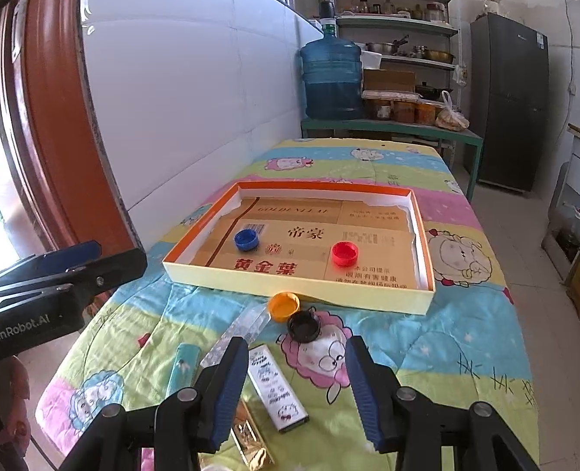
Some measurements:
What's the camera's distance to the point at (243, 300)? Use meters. 0.272 m.
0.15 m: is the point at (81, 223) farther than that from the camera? Yes.
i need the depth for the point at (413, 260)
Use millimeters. 295 mm.
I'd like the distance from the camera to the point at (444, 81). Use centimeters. 174.0 cm.
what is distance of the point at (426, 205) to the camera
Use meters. 0.415 m.
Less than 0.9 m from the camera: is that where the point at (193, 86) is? Yes.
